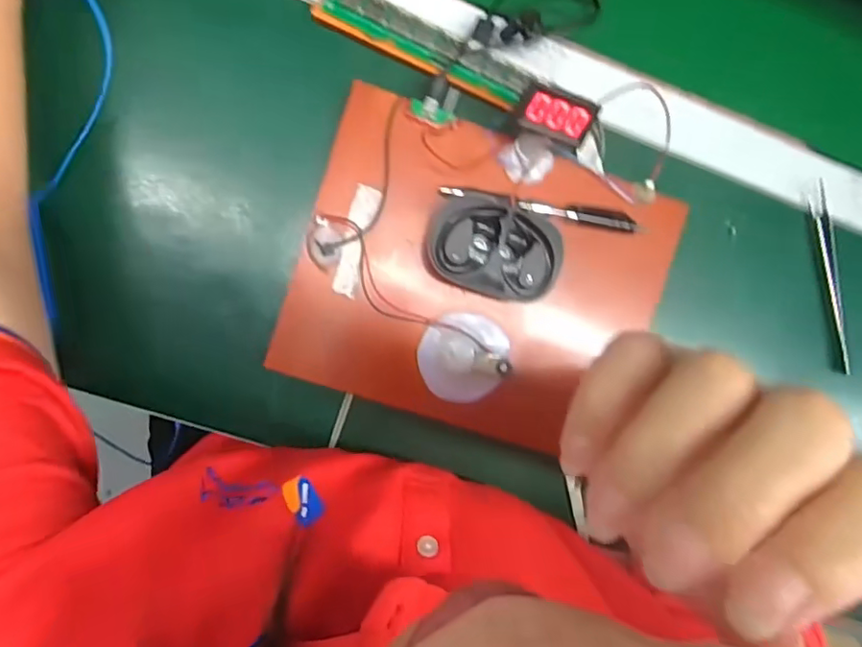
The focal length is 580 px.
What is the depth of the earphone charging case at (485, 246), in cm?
38.4
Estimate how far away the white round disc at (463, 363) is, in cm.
39.3
